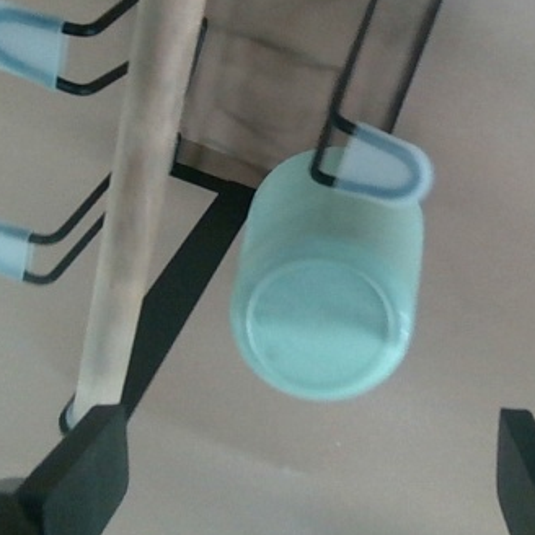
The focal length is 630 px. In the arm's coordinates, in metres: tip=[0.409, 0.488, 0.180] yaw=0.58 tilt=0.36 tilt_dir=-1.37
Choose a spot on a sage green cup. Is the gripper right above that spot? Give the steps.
Sage green cup: pixel (325, 296)
Spot straight below the gripper: (337, 348)
Offset right in the picture: about -0.003 m
Offset up in the picture: about 0.017 m
Picture right, in the arm's axes = (cos(yaw), sin(yaw)) = (cos(0.58), sin(0.58)) = (0.836, 0.548)
Picture up, in the arm's axes = (-sin(yaw), cos(yaw)) = (-0.548, 0.836)
Move = offset right * picture right + offset up * picture up = -0.003 * (0.836, 0.548) + 0.017 * (-0.548, 0.836) = (-0.012, 0.013) m
Target = tip + move = (0.409, 0.488) + (-0.012, 0.013) = (0.397, 0.501) m
Length of the move = sqrt((-0.012)^2 + 0.013^2) = 0.018 m
Lined up (within 0.02 m)? 0.018 < 0.02, so yes
